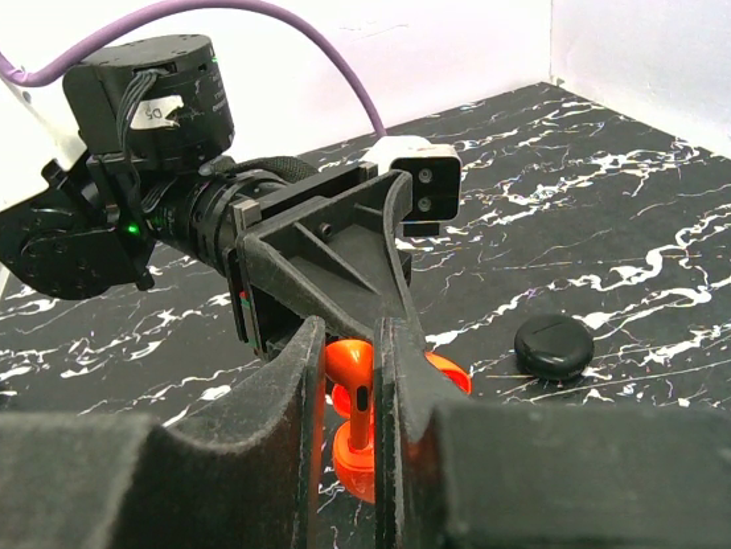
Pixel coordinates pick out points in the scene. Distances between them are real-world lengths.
Between point x=70, y=259 and point x=58, y=12, the distance is 40 centimeters.
Between point x=287, y=318 and point x=335, y=192, the distance is 7 centimeters.
Between point x=521, y=237 and point x=599, y=392, the distance is 17 centimeters.
Measured from the camera, point x=521, y=237 is 45 centimeters away.
The camera sees point x=599, y=392 at a depth of 31 centimeters.
Given point x=58, y=12 and point x=335, y=192, the farther one from the lens is point x=58, y=12.
As for point x=70, y=259 and point x=287, y=318, the farther away is point x=70, y=259.
From the viewpoint of this photo, point x=60, y=262 is 28 centimeters away.
